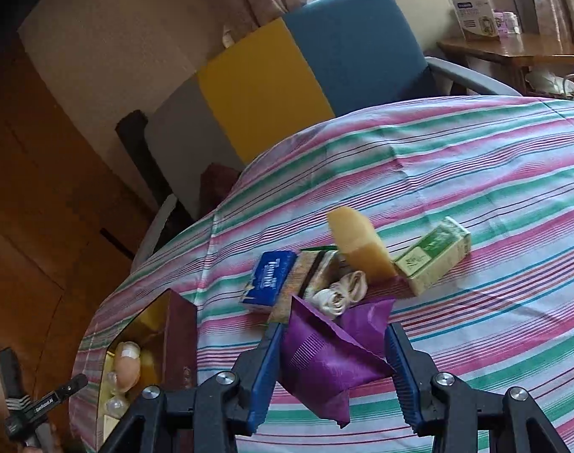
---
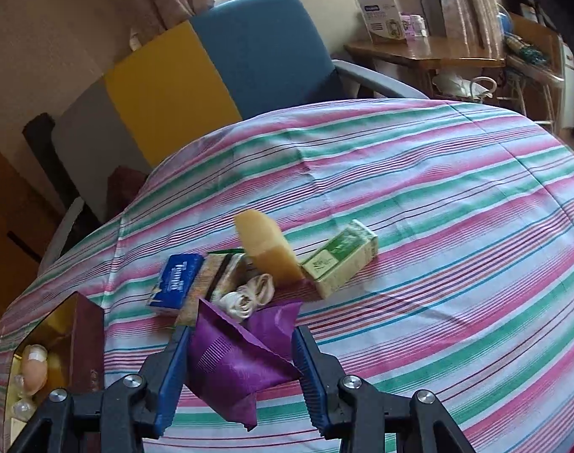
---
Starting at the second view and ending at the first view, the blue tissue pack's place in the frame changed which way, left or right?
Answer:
right
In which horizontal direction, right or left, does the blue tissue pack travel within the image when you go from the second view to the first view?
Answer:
right
